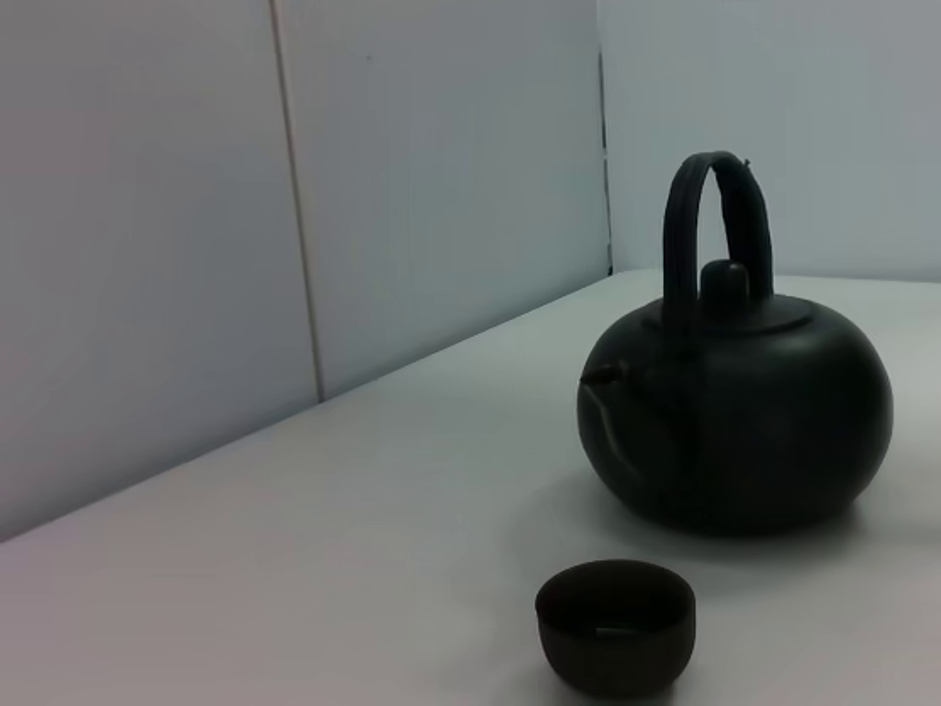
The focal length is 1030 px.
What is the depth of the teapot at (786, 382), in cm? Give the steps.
Actual size ≈ 11.7 cm
Endpoints: (635, 310), (891, 432)
Apparent size = √((891 − 635)² + (432 − 310)²) = 284 px
Distance from the camera = focal length × actual size ÷ apparent size = 1030 × 11.7 ÷ 284 = 42.4 cm
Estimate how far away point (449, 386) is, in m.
0.667
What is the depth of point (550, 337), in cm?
76.6
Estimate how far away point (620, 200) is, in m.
0.962
